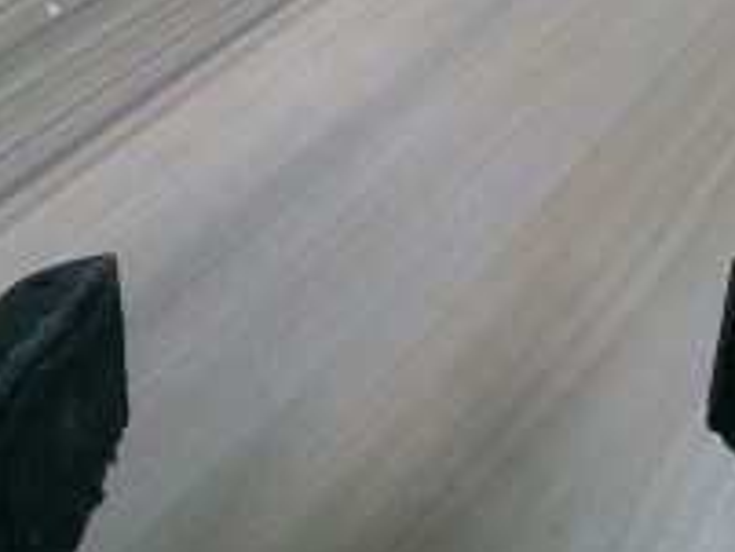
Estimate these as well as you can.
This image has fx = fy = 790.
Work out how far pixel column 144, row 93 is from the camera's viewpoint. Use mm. 165 millimeters
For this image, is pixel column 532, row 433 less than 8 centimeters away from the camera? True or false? False
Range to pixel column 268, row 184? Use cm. 16.0 centimeters
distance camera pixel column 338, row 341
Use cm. 14.7 centimeters
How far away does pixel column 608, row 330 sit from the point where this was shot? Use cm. 15.7 centimeters
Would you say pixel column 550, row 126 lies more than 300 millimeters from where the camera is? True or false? False
